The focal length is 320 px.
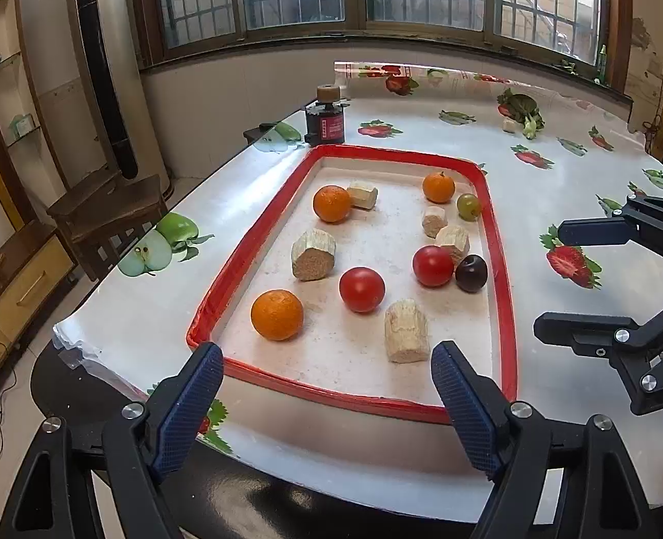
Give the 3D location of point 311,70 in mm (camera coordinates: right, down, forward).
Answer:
(-92, -960, 1309)

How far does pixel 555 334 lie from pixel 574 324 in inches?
0.49

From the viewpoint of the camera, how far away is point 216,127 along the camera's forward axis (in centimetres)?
166.6

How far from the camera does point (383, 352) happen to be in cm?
20.3

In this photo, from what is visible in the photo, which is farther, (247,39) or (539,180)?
(247,39)

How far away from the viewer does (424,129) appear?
49.7cm

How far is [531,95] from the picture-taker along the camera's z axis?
54.2cm

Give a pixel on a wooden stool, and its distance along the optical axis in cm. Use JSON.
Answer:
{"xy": [106, 211], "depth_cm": 94.8}

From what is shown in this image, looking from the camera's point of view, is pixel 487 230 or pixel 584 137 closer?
pixel 487 230

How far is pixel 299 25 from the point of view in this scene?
1.256 metres

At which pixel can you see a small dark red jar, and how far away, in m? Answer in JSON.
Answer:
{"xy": [325, 121], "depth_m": 0.421}

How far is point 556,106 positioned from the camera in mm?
536

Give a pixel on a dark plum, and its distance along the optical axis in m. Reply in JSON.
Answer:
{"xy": [472, 273], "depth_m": 0.224}

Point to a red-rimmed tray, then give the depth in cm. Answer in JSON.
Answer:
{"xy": [496, 283], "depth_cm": 22.1}

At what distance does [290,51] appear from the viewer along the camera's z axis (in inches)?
49.67

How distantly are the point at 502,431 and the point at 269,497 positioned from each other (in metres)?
0.126

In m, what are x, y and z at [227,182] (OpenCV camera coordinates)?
(-0.124, -0.103, 0.354)

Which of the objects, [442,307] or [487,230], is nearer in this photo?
[442,307]

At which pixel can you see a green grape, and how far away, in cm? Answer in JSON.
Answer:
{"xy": [468, 206], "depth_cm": 29.2}

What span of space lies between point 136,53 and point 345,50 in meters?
1.341

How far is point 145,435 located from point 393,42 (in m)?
1.520

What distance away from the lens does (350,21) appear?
1.180 metres

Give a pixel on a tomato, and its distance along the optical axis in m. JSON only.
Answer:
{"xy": [362, 289], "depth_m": 0.212}
